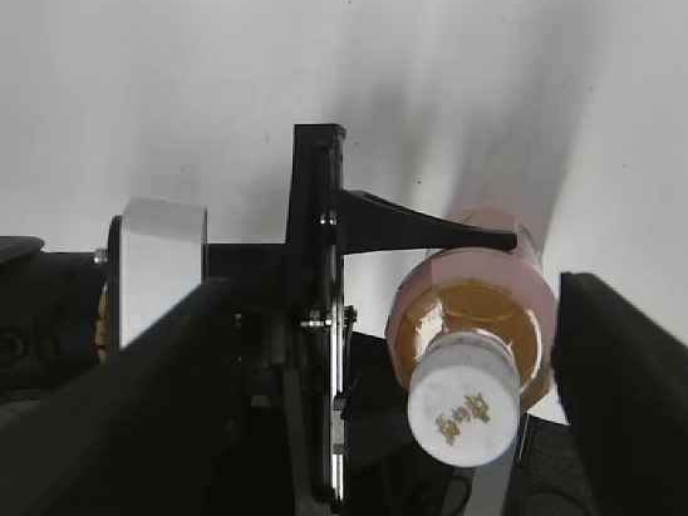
Operator: Looking at the picture, are the fingertips to the right or to the left of the bottle?
[a] right
[b] left
Robot: [b]
Operator: quick one: gripper goes right, does it move toward the white cap at pixel <465, 384>?
[a] No
[b] Yes
Robot: [b]
